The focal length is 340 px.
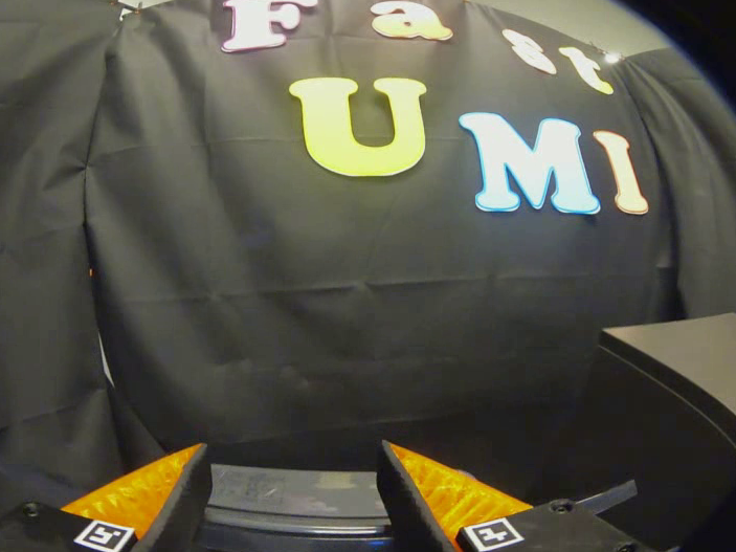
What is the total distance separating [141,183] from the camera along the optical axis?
1.936ft

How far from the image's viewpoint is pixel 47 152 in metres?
0.43

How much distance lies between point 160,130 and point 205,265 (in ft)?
1.27

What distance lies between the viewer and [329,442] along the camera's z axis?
2.402 ft

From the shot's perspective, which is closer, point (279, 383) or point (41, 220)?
point (41, 220)

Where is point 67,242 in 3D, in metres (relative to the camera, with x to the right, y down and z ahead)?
(-0.574, -0.102, 0.481)

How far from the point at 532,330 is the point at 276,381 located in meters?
0.64

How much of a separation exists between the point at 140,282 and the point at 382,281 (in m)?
0.51

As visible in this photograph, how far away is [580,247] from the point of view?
0.78m

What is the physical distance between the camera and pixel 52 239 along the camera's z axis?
1.476 feet

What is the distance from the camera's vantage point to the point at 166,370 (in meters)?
0.60

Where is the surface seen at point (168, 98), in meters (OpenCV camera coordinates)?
(-0.439, -0.516, 0.619)

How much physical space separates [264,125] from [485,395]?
0.91 meters

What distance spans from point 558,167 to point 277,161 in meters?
0.70

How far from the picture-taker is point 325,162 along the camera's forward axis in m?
0.74

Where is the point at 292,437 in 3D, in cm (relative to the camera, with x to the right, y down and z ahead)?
(-16.6, 43.3, 70.9)

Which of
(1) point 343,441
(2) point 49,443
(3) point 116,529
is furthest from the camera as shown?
(1) point 343,441

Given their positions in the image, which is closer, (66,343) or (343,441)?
(66,343)

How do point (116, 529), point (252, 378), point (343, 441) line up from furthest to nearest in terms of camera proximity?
1. point (343, 441)
2. point (252, 378)
3. point (116, 529)

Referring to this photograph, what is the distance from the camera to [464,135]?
0.77m

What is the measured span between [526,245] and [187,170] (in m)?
0.80

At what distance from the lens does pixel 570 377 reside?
2.642 ft

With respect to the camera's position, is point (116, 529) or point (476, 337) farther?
point (476, 337)
